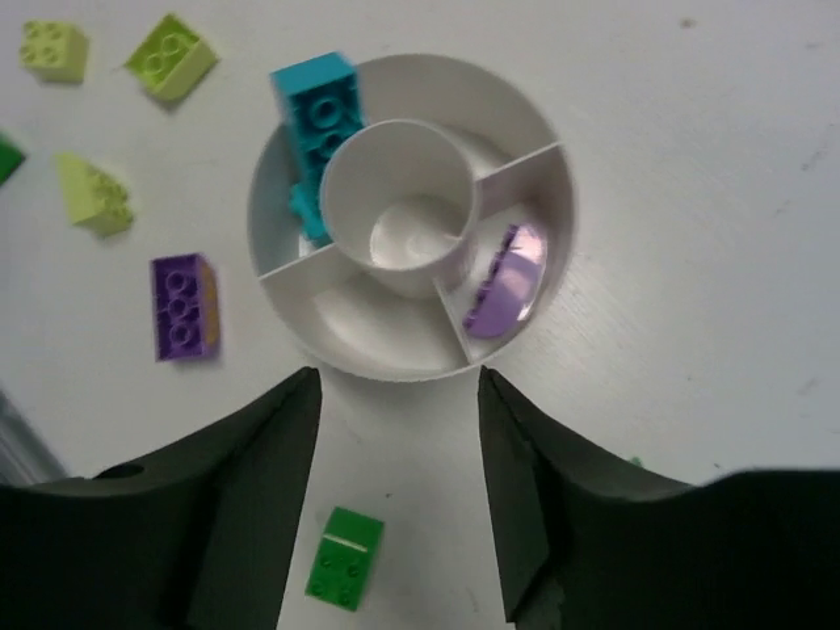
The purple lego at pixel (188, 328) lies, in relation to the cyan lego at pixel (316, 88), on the left side of it in the image.
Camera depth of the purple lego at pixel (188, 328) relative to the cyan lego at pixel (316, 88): farther.
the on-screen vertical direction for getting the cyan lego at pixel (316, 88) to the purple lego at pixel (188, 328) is down
